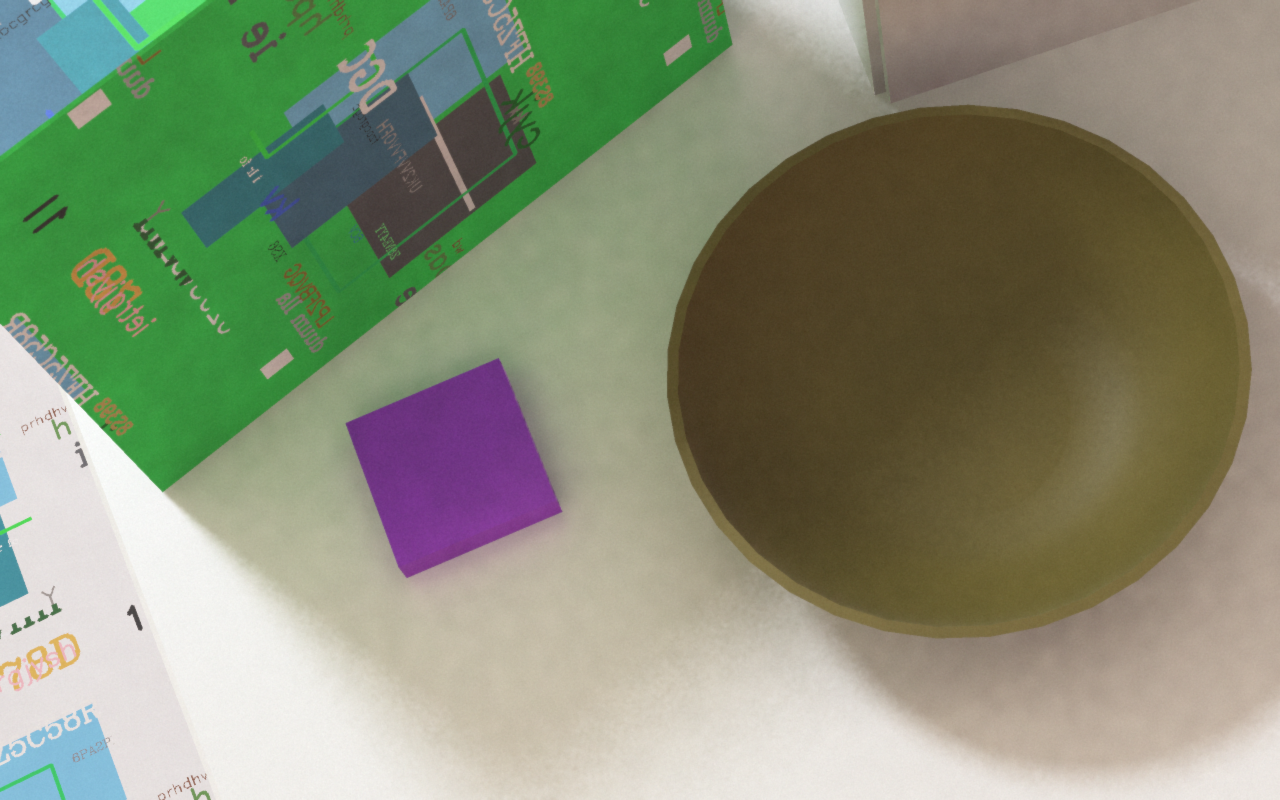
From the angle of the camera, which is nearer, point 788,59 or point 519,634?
point 519,634

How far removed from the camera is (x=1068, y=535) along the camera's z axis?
646 millimetres

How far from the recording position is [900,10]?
0.67 meters

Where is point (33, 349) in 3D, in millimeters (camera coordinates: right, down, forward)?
(-152, -13, 609)

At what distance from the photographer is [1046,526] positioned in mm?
651

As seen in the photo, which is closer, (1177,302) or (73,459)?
(1177,302)

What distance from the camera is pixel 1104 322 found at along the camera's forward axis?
0.67 metres

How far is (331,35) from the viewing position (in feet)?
1.95

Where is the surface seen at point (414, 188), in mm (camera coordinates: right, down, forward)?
(-62, -58, 670)

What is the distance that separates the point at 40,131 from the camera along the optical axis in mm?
550

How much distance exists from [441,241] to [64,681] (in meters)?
0.95

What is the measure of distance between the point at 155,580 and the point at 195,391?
5.9cm

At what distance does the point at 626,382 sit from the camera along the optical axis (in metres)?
0.69

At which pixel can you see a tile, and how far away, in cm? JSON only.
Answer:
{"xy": [452, 468], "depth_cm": 68.0}

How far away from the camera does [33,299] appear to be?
0.59 meters

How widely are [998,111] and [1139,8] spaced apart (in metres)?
0.07

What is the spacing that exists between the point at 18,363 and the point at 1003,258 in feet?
3.65
